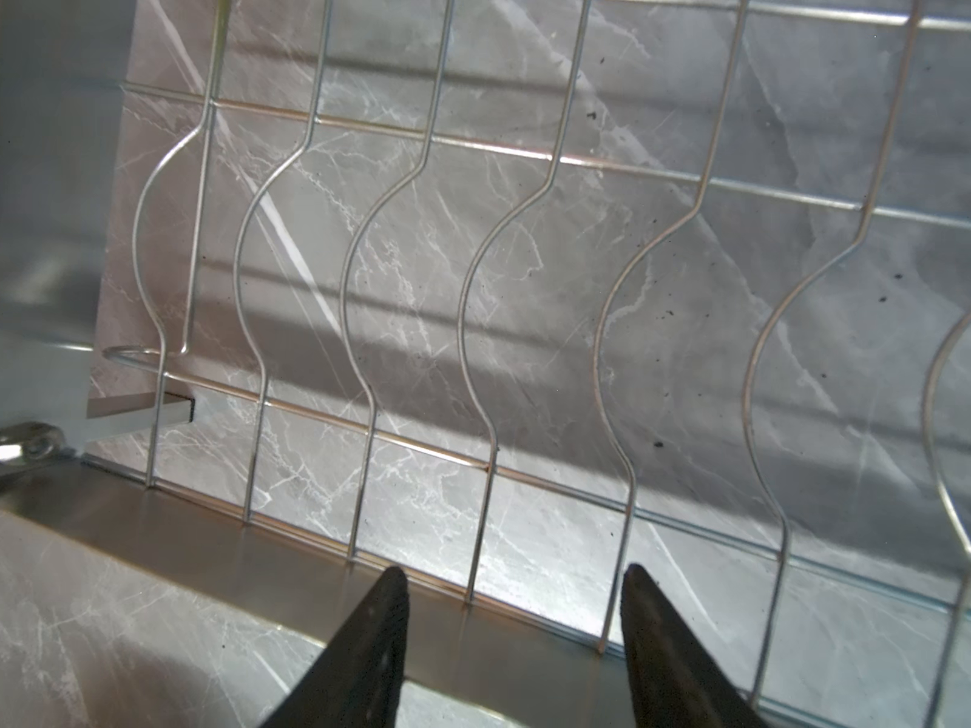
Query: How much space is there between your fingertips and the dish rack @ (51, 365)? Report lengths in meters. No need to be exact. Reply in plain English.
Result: Measured from the fingertips, the dish rack @ (51, 365) is 0.16 meters away.
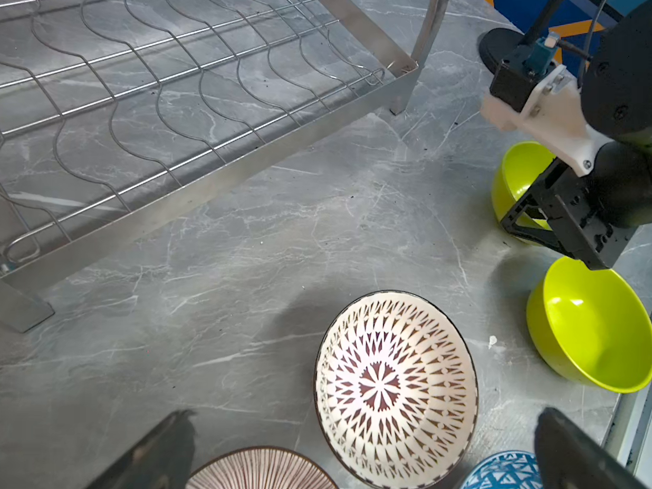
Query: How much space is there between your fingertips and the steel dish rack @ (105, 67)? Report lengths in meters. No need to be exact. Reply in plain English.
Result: Measured from the fingertips, the steel dish rack @ (105, 67) is 0.41 meters away.
